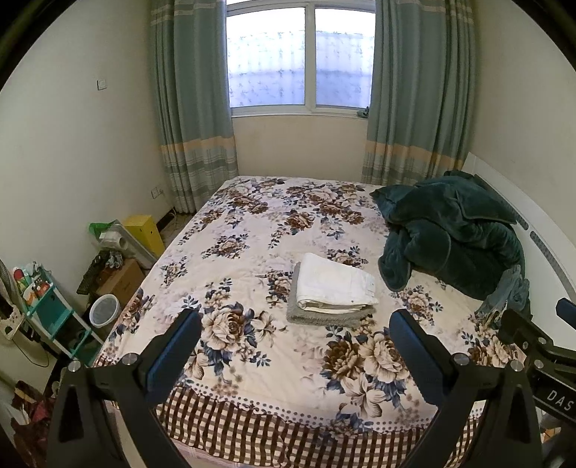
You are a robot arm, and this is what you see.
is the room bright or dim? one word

bright

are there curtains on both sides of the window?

yes, on both sides

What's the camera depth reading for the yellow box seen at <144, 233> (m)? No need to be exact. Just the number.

1.6

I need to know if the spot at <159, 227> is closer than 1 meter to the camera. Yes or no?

no

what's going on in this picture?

a gripper's dark jaws reach in over a bed with a flowery cover and some folded cloth on it, in a room with a curtained window.

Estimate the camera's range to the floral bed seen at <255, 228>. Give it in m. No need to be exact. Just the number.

1.2

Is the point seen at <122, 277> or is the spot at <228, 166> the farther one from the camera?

spot at <228, 166>

